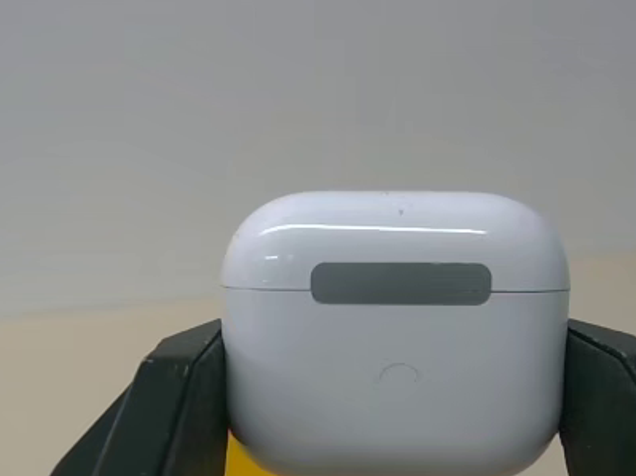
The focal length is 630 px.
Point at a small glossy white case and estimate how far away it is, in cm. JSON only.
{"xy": [394, 325], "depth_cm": 8.6}
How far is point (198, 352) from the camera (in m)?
0.081
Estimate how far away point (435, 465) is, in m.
0.088
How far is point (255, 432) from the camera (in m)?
0.088
